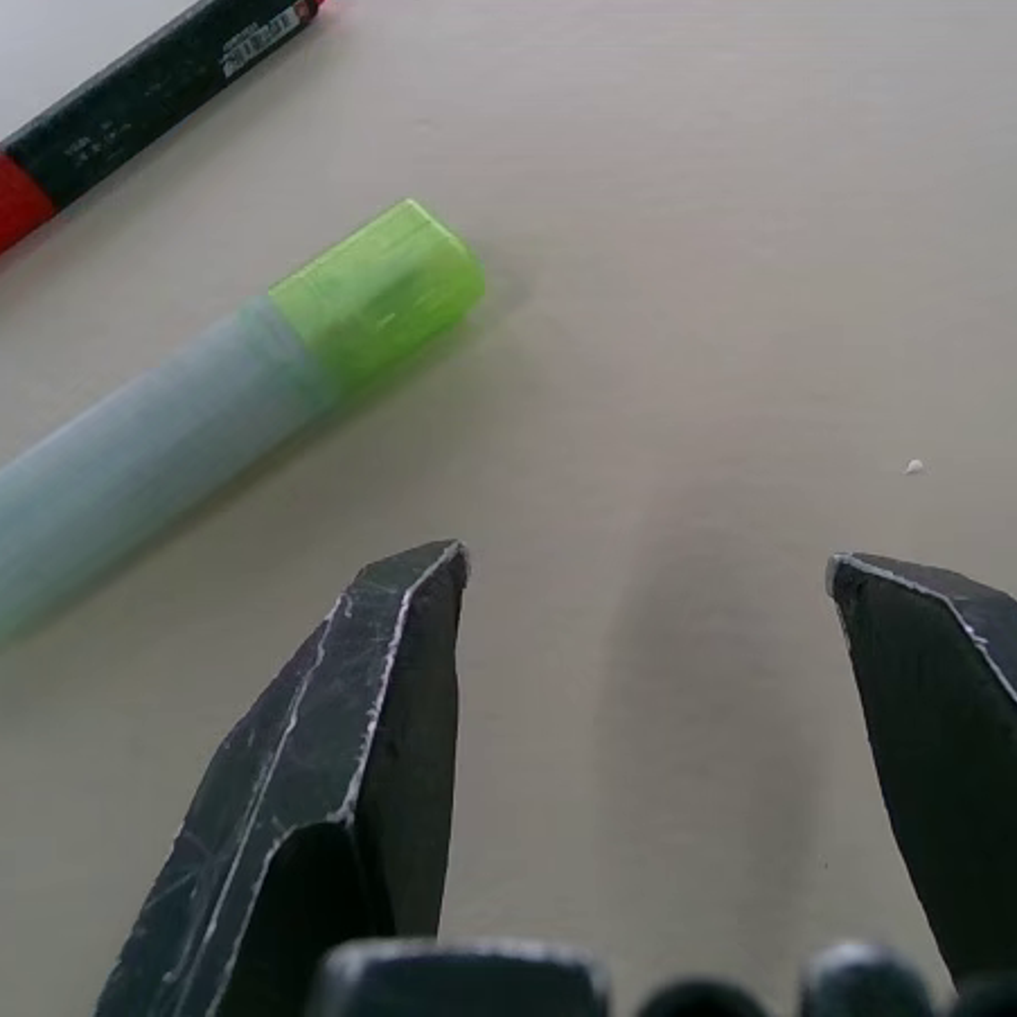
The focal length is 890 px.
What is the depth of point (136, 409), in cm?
16.5
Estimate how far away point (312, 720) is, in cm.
6.5
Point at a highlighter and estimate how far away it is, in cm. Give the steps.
Location: (186, 420)
Edge pixels: (150, 375), (224, 485)
Apparent size = sqrt((224 - 150)**2 + (485 - 375)**2) = 133 px
Real size ~ 2.6 cm
Distance from the camera = focal length * real size / apparent size = 890 * 2.6 / 133 = 17.4 cm
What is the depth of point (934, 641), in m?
0.078
